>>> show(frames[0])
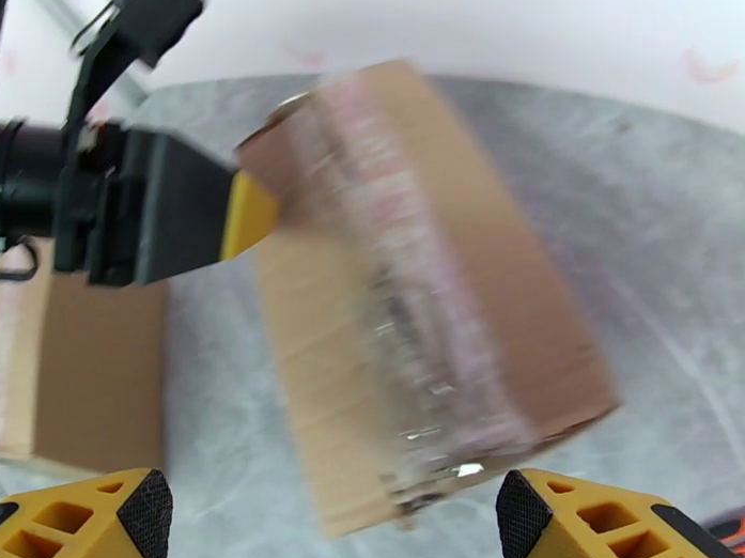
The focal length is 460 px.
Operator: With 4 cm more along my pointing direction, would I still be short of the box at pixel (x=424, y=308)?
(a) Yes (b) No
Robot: a
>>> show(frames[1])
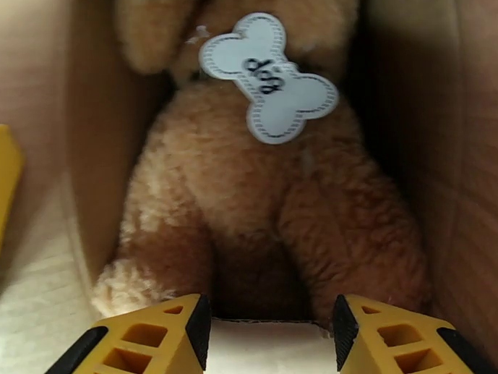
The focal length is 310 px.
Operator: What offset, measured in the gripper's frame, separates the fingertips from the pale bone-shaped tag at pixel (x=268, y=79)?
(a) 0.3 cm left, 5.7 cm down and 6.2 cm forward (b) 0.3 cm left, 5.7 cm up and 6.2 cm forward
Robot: b
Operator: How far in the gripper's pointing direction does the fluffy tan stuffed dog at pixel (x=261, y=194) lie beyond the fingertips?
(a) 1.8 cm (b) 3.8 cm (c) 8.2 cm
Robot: b
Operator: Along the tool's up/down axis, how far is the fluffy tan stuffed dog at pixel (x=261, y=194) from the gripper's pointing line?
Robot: 1.8 cm up.
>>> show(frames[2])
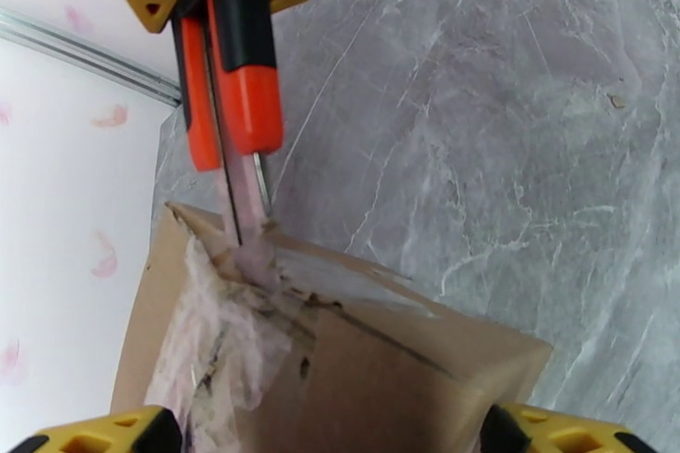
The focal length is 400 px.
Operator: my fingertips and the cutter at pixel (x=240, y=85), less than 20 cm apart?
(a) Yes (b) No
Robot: a
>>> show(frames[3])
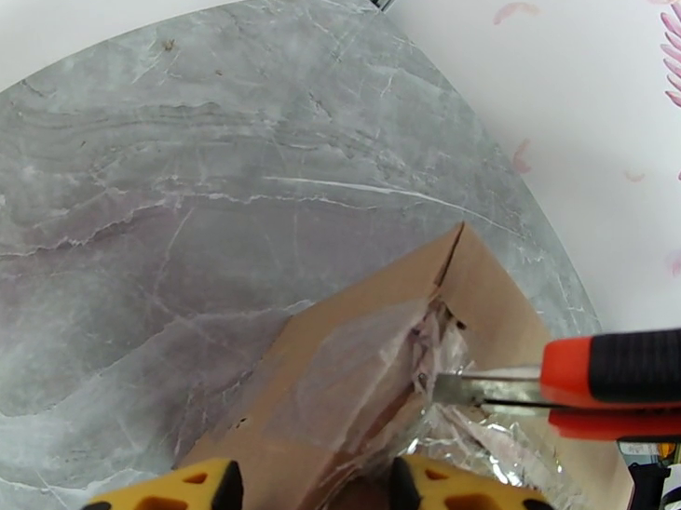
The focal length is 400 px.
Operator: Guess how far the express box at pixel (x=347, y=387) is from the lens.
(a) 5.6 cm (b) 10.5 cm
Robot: b
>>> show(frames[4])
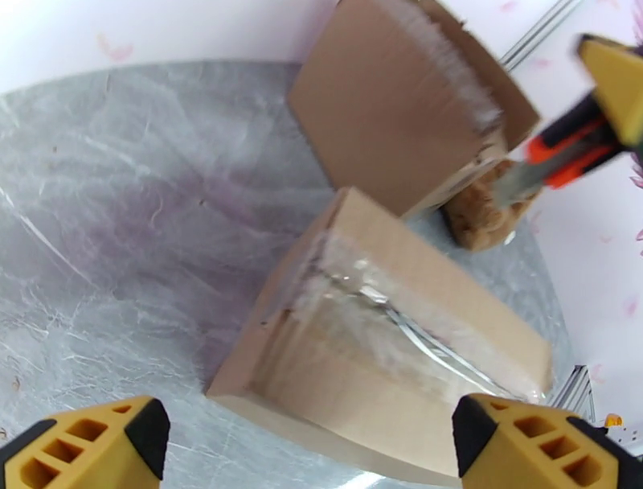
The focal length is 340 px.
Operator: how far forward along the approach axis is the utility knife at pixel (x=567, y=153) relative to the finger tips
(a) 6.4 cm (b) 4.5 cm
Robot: a
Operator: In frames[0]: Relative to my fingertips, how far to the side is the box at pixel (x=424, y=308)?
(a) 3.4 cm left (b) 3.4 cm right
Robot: b
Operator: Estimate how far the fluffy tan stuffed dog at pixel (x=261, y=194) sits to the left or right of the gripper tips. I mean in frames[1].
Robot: 0.6 cm left.
